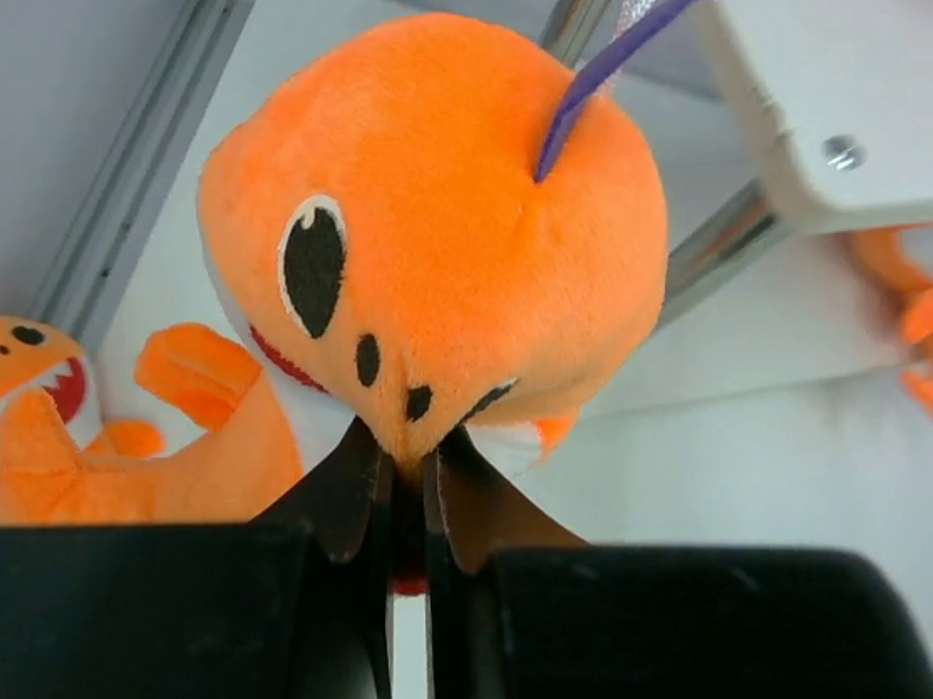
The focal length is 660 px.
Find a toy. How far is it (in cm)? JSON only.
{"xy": [436, 243], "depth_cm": 10.6}
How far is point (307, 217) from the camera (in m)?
0.11
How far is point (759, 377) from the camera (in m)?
0.50
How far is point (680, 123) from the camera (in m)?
0.67
